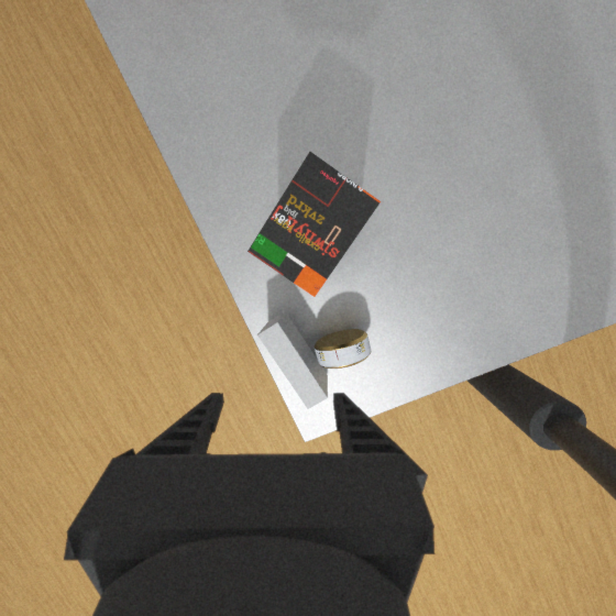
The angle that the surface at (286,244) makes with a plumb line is 90 degrees.
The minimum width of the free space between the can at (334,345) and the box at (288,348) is 8 millimeters.
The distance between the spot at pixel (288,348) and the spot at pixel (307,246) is 187 millimeters.
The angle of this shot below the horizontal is 79 degrees.
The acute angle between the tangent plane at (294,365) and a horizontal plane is 0 degrees.
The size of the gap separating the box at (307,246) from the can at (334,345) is 91 millimeters.
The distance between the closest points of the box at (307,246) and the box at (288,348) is 75 millimeters.
